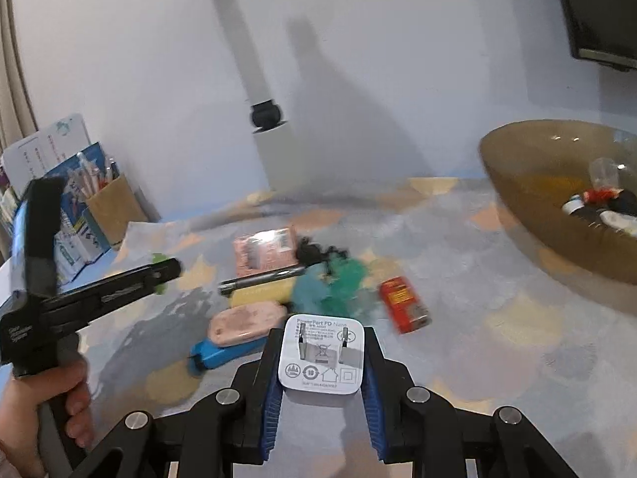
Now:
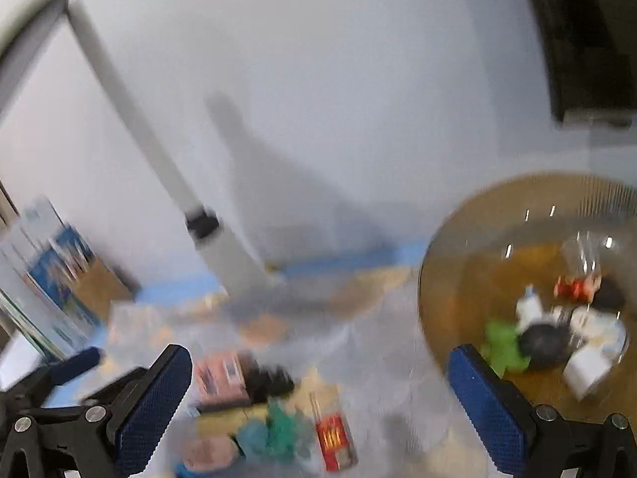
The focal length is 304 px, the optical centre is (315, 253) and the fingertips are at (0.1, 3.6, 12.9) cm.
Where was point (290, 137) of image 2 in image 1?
[358, 61]
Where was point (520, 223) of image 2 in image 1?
[552, 146]
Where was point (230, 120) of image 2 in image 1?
[307, 40]
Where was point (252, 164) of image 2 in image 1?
[319, 79]
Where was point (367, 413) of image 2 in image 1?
[433, 278]
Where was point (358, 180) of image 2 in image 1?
[410, 107]
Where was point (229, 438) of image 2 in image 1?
[273, 302]
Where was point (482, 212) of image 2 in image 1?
[521, 132]
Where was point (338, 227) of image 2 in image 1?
[387, 145]
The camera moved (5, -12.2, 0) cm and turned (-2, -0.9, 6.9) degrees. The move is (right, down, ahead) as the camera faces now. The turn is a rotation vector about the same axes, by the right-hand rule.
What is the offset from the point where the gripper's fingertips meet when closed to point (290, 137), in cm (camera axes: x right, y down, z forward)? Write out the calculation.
Match in image 1: (358, 61)
Lens distortion: too large to triangulate
Depth by eye ≈ 28.1 cm
Right of the camera ≈ -2.5 cm
Down from the camera ≈ -11.3 cm
From the fingertips = (right, down, depth) - fingertips = (-2.5, -11.3, 28.1) - (0.1, 3.6, 12.9) = (-2.6, -14.9, 15.2) cm
If I closed now, would that point be between the fingertips? no
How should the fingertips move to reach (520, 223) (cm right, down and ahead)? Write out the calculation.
Match in image 1: (552, 146)
Lens distortion: too large to triangulate
Depth by eye ≈ 23.7 cm
Right of the camera ≈ 19.1 cm
Down from the camera ≈ -2.8 cm
From the fingertips = (right, down, depth) - fingertips = (19.1, -2.8, 23.7) - (0.1, 3.6, 12.9) = (19.0, -6.4, 10.8) cm
If I closed now, would that point be between the fingertips? no
